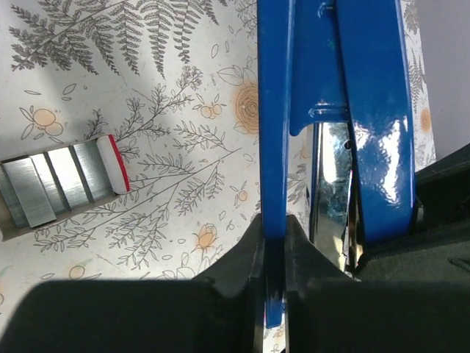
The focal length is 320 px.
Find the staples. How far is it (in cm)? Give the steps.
Location: (49, 184)
Edges: (36, 154), (61, 211)
Apparent size = sqrt((61 - 36)**2 + (211 - 154)**2) = 62 px
Physical size ~ 3.4 cm
Depth = focal length * physical size / apparent size = 320 * 3.4 / 62 = 17.5 cm
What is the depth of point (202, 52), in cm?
24.3
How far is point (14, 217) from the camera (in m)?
0.163
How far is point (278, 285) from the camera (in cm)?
11.2
